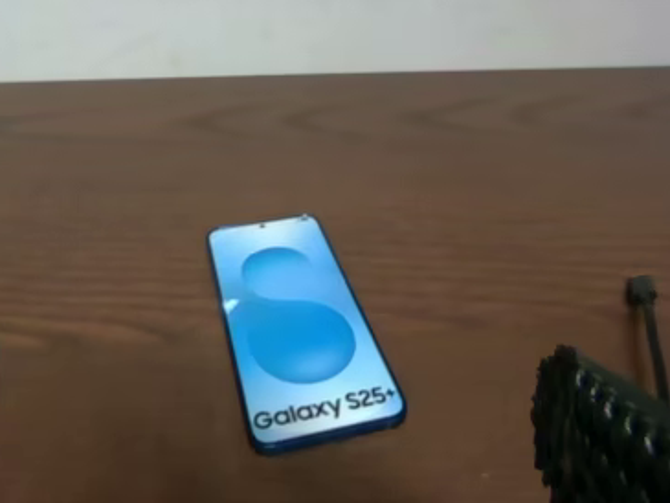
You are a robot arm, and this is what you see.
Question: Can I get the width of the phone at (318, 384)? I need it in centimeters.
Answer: 7.3 cm.

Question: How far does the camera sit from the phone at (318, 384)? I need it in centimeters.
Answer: 28.6 cm.

